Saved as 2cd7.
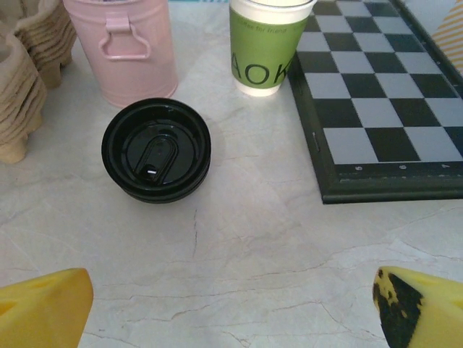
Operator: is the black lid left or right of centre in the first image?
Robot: left
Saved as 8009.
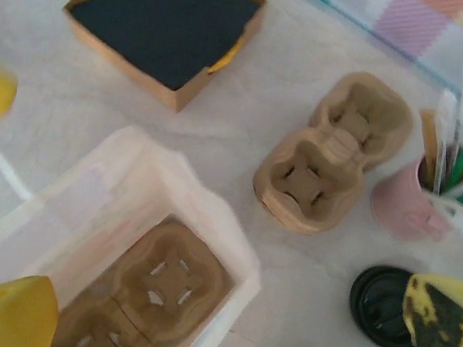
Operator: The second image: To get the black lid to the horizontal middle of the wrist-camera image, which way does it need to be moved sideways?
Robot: left
